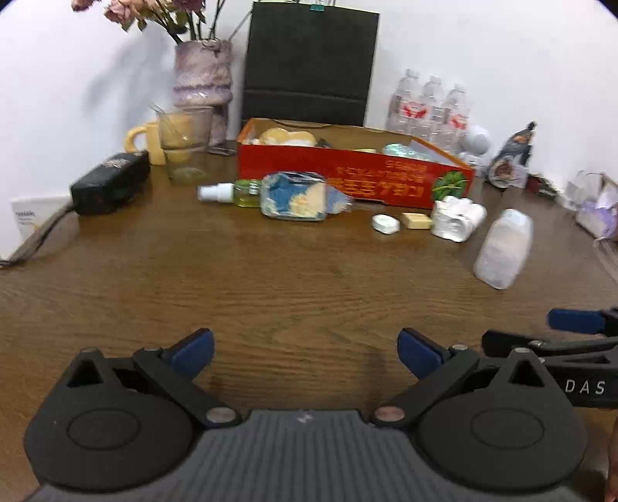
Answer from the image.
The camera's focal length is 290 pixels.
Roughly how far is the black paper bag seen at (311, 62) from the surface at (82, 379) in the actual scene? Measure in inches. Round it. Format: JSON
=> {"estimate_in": 23}
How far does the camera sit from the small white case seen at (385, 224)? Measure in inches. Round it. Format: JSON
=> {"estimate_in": 12}
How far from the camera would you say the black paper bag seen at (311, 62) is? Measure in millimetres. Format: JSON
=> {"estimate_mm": 464}
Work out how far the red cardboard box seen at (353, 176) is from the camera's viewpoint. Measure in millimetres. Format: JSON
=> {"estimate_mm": 342}
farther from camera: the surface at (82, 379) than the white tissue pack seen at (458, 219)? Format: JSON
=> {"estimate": false}
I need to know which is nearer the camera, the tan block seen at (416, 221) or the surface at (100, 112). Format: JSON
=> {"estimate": "tan block seen at (416, 221)"}
